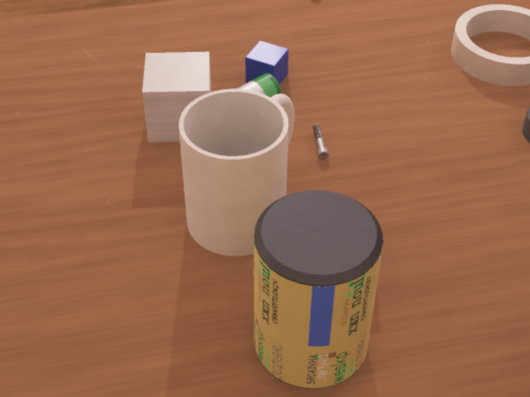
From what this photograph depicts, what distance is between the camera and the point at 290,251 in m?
0.482

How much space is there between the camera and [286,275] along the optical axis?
47.4 cm

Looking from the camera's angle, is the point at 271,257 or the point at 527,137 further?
the point at 527,137

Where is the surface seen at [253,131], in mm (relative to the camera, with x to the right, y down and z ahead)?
(-8, -49, 632)

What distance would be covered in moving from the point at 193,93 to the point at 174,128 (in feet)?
0.128

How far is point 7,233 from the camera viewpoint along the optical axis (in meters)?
0.640

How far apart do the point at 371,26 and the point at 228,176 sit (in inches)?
13.03

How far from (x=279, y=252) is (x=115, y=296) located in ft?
0.545

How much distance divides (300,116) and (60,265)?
0.243m

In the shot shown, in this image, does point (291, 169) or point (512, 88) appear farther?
point (512, 88)

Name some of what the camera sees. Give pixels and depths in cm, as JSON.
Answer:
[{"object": "can", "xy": [315, 287], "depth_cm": 47.1}]

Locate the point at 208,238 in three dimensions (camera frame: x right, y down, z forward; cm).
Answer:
(-4.1, 2.9, 62.0)

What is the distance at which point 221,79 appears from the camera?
30.44 inches

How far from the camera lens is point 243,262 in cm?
62.1

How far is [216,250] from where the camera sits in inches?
24.59

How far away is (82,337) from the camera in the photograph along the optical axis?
57.4 centimetres

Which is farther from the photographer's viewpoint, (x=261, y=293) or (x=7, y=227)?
(x=7, y=227)

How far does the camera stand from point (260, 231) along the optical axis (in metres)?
0.493
